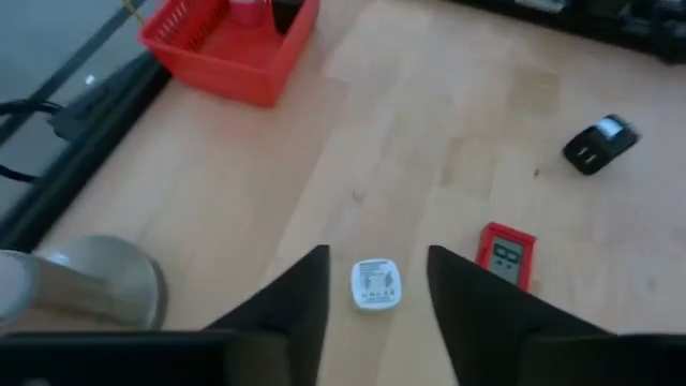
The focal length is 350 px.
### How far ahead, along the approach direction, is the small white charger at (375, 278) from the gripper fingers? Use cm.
8.6

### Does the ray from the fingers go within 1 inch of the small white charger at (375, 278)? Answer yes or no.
No.

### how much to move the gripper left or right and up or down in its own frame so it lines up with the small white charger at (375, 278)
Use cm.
0.8 to the right and 6.4 down

